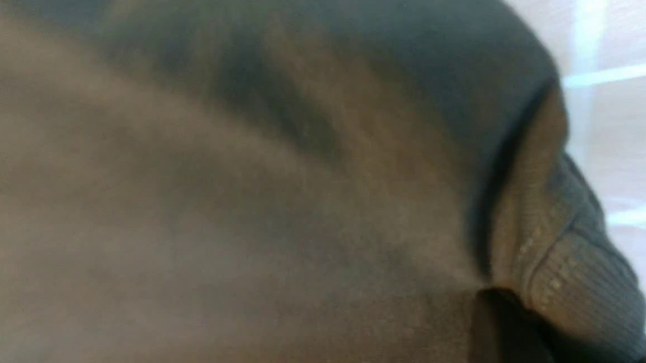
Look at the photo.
<question>Depth of the point at (356, 349) from the viewer in inches? No need to be exact.</question>
<answer>approximately 6 in</answer>
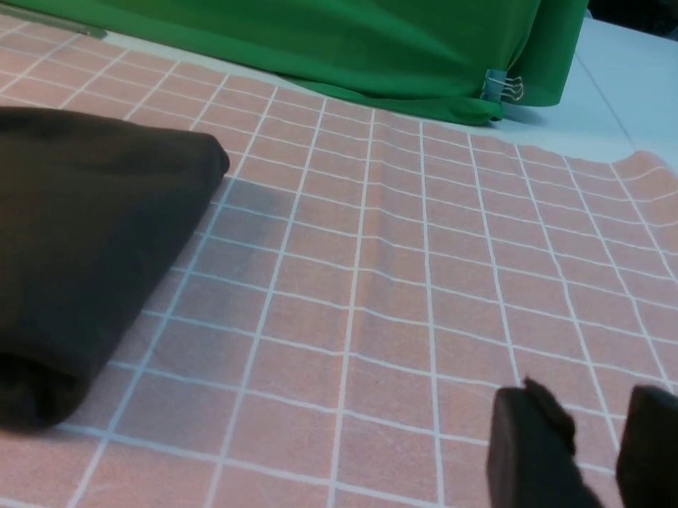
<question>Depth of the point at (496, 180) from the viewer in inches? No need to be exact.</question>
<answer>approximately 22 in</answer>
